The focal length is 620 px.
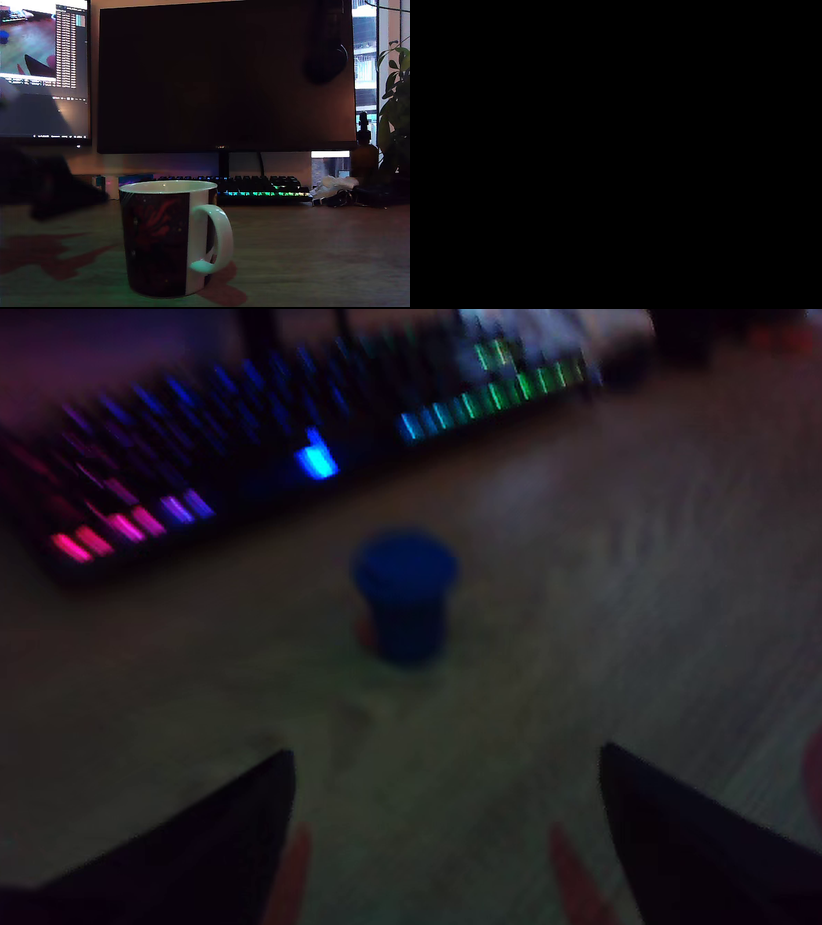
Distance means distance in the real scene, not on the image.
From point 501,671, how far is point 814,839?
104 mm

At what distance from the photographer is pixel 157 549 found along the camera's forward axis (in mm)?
283

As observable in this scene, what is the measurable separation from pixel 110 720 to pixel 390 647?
0.328ft

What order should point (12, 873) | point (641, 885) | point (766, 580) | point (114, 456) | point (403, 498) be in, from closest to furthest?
point (641, 885) → point (12, 873) → point (766, 580) → point (114, 456) → point (403, 498)

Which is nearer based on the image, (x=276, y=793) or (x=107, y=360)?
(x=276, y=793)

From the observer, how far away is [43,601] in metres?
0.278

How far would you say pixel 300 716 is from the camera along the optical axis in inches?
8.40

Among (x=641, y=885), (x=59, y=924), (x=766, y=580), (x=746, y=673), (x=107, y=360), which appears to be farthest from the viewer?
(x=107, y=360)

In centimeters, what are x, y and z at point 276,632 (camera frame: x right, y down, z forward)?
(-5.4, 0.6, 25.2)

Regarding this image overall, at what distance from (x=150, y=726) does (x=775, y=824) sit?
19.5 centimetres

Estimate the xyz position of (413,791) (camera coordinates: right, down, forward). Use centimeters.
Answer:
(0.1, 5.3, 18.5)

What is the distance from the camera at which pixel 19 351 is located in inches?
14.77

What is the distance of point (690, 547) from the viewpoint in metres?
0.285

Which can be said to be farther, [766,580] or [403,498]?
[403,498]

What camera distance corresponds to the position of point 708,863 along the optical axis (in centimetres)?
8.4

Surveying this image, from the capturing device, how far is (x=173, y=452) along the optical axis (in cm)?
31.1

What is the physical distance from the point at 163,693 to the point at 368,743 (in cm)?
8.1

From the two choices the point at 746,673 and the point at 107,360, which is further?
the point at 107,360

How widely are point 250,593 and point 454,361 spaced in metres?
0.225

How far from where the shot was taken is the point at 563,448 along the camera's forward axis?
1.260ft

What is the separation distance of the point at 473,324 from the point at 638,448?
0.170 m

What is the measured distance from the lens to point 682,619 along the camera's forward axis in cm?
24.4

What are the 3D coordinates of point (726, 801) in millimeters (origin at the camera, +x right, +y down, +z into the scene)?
(90, 53, 176)
